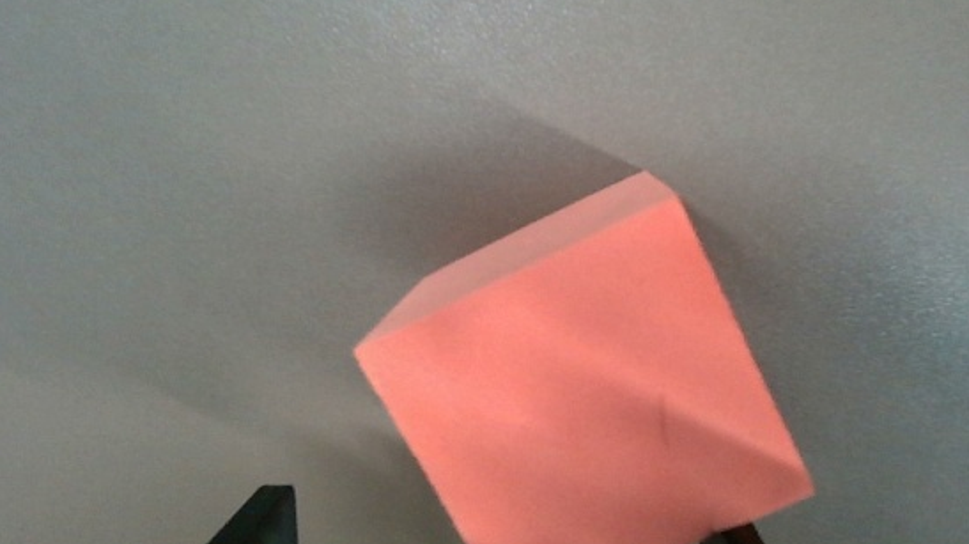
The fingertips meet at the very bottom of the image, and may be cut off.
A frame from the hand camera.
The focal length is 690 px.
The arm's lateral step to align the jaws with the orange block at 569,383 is 15mm right.
